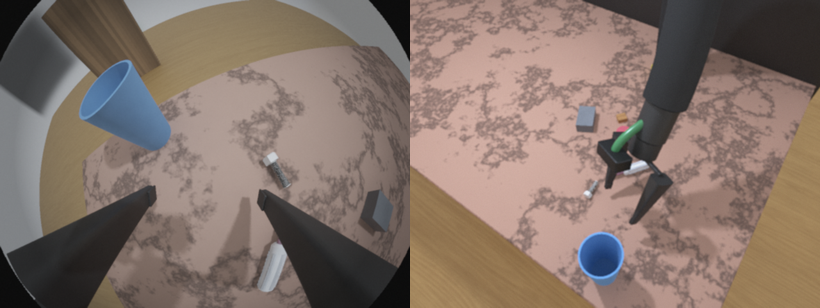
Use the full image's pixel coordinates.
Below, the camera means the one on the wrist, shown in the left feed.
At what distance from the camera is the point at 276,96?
0.580 ft

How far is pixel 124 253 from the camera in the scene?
0.15 meters

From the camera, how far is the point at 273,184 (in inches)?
5.61

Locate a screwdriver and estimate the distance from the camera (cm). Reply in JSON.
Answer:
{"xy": [272, 267], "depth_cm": 9.6}

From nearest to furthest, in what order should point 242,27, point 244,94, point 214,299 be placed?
point 214,299 → point 244,94 → point 242,27

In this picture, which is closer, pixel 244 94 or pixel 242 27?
pixel 244 94

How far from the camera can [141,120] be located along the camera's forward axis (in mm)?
125

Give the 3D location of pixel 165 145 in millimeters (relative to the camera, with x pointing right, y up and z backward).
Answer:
(-55, 12, -189)

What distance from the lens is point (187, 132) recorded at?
187mm

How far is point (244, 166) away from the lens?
15.7 centimetres

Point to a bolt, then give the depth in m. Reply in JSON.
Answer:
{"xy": [273, 163], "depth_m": 0.140}

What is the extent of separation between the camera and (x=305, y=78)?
17.6cm

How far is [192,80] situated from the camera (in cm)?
127.1

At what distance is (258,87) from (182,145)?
0.14 meters

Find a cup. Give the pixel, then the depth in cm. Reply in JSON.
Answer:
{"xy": [125, 108], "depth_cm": 10.1}

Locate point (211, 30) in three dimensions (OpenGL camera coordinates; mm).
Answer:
(108, 1970, -1631)

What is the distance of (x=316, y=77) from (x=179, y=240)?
34.4 centimetres

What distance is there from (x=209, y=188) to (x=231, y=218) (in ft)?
0.14

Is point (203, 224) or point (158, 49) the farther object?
point (158, 49)

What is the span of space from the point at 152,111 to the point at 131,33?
66.36 inches
